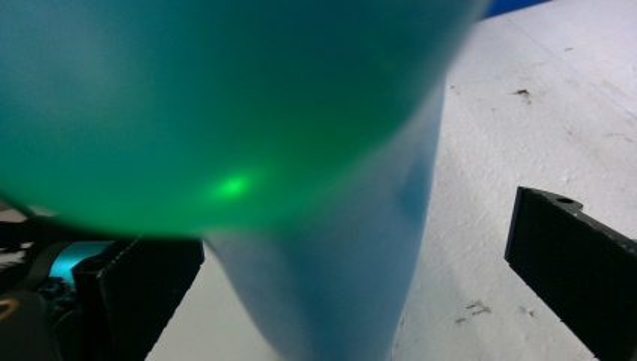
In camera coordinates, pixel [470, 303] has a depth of 14.2 cm.
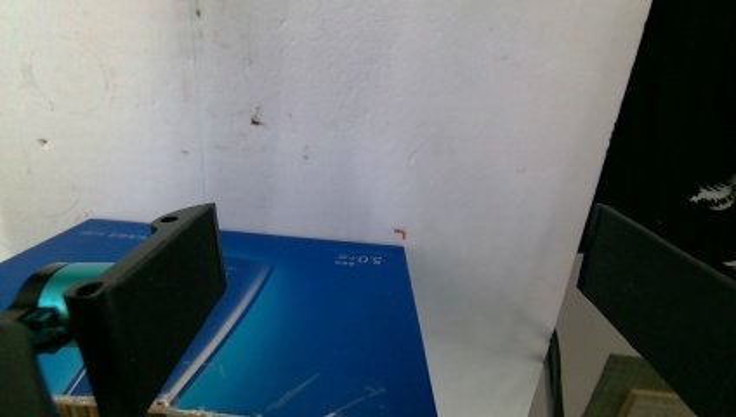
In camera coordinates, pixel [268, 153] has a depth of 27.3 cm.
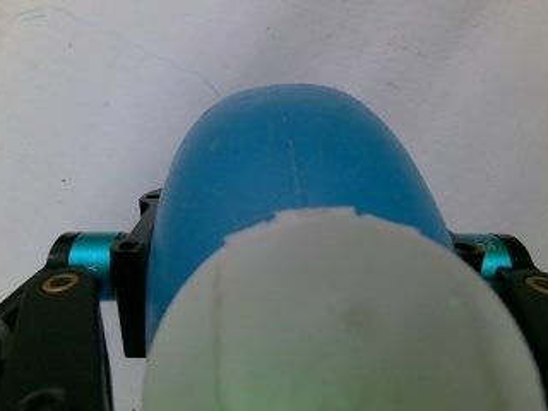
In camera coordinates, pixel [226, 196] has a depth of 8.4 cm.
